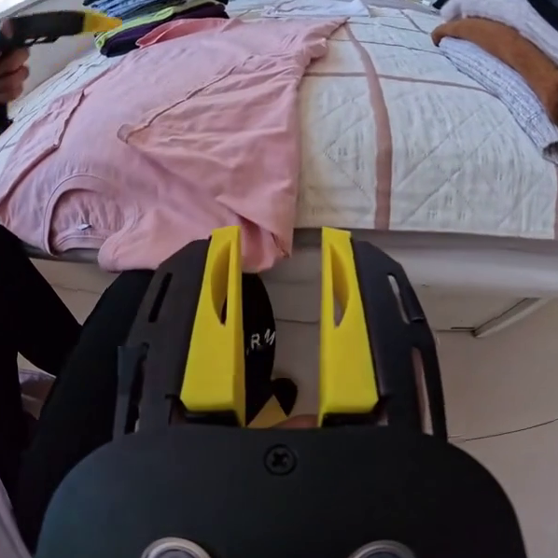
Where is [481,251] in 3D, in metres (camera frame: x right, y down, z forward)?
(0.218, -0.027, 0.229)

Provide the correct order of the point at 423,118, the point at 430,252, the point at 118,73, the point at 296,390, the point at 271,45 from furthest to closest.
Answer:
the point at 296,390 → the point at 118,73 → the point at 271,45 → the point at 430,252 → the point at 423,118

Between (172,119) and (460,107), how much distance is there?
302 mm

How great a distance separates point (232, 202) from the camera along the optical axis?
0.687 feet

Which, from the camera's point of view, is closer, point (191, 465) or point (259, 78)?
point (191, 465)

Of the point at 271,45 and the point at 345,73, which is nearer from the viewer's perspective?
the point at 345,73

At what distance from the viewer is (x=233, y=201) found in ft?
0.69

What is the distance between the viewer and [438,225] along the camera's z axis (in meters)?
0.20

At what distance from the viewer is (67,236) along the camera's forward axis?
29.1 centimetres

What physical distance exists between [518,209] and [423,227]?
0.10m

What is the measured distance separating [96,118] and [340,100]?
0.33m

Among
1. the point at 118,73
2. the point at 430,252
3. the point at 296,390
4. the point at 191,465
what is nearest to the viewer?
the point at 191,465

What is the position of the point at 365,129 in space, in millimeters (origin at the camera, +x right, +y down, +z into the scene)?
(75, -130, 197)

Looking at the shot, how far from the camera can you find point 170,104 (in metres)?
0.24

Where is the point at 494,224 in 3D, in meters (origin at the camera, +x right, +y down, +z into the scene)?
(0.198, -0.048, 0.187)

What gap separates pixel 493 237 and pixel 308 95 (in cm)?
23.0

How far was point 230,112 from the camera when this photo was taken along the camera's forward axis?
21.8 cm

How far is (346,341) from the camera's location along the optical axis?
0.241 feet

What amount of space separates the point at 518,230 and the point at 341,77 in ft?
0.80

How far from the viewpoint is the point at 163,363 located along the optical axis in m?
0.07

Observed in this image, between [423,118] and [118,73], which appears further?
[118,73]

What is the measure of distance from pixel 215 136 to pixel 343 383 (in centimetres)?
23.0

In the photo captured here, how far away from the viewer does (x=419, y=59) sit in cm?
26.9
